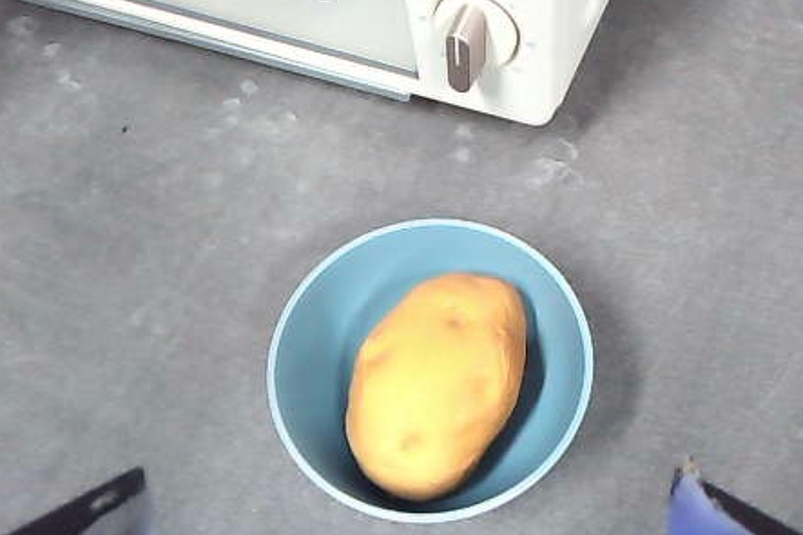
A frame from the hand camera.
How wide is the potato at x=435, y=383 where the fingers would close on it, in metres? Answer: 0.06 metres
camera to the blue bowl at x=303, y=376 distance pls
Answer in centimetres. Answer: 33 centimetres
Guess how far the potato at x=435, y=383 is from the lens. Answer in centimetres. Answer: 30 centimetres
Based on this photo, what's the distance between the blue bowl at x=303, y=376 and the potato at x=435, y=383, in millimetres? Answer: 60 millimetres
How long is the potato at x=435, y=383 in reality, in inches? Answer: 4 inches
